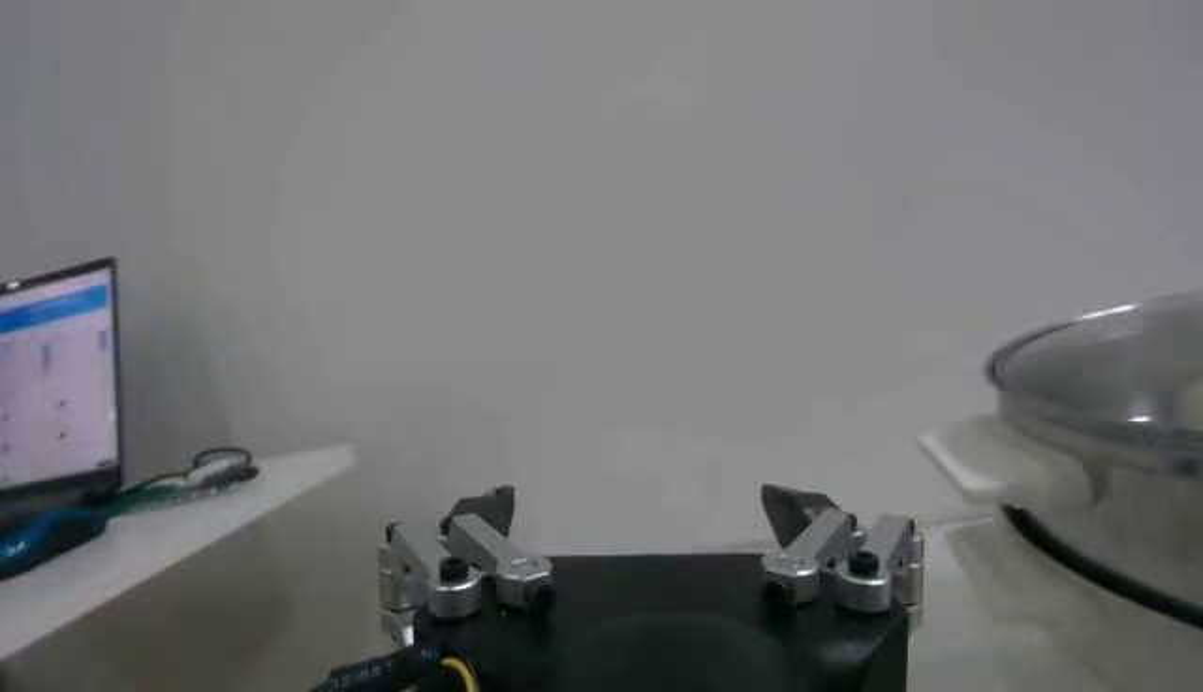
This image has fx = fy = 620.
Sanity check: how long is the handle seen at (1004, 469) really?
7.2 cm, roughly.
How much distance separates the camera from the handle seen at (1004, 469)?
Roughly 26.6 cm.
